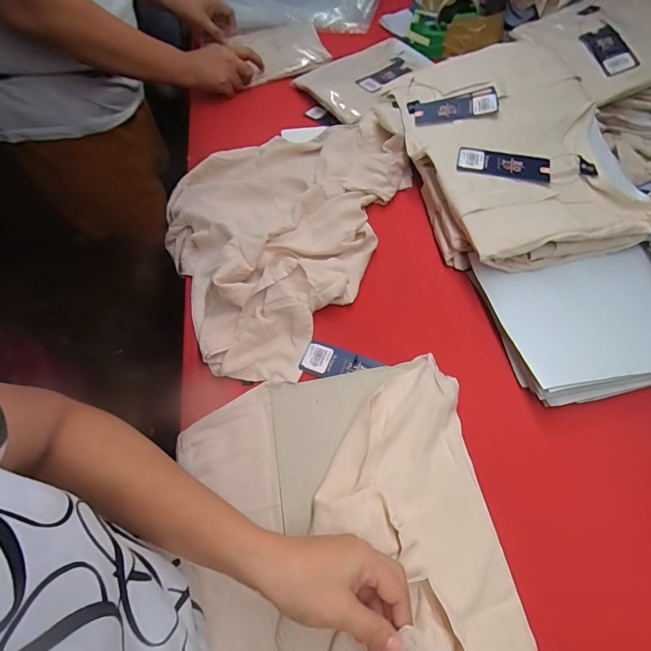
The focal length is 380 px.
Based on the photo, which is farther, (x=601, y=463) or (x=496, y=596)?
(x=601, y=463)

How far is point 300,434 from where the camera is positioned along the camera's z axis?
0.429 meters

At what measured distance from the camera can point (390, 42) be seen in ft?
2.722

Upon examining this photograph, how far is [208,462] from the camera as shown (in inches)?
16.55

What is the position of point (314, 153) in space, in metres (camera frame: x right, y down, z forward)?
(-0.020, -0.311, 0.681)

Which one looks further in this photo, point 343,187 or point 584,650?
point 343,187

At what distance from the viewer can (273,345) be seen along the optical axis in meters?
0.490

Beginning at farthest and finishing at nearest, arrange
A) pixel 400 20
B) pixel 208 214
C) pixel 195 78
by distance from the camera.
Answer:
pixel 400 20
pixel 195 78
pixel 208 214

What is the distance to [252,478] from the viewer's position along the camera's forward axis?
1.355ft

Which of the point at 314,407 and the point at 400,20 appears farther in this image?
the point at 400,20

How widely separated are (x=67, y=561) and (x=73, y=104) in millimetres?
840

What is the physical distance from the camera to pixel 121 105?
2.692ft

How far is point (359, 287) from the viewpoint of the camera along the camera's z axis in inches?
20.77

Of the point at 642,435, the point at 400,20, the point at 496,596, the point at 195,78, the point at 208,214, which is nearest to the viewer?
the point at 496,596

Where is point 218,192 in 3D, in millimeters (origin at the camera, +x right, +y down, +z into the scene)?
(-182, -227, 642)

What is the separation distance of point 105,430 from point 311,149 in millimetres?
572

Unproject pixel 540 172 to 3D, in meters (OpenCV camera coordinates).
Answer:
(0.289, -0.206, 0.507)

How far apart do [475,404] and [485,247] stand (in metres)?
0.191

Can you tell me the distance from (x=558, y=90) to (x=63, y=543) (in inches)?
30.53

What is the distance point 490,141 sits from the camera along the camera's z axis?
54.2 cm

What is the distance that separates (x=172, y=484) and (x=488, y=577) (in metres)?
0.299

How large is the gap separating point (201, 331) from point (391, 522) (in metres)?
0.319

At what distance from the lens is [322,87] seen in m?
0.761
